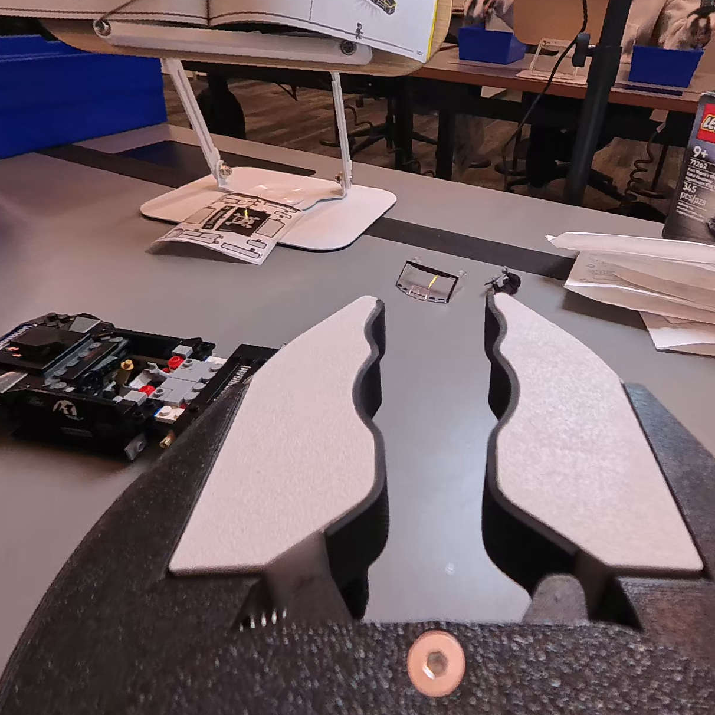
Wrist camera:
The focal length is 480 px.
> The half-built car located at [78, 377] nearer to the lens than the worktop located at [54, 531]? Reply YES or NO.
NO
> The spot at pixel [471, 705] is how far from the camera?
1.9 inches
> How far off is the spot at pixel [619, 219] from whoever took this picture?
19.1 inches
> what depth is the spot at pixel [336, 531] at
2.8 inches
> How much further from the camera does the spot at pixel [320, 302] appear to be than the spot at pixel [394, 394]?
3.2 inches
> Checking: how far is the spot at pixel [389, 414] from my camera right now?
10.7 inches
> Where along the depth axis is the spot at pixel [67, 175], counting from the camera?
23.4 inches
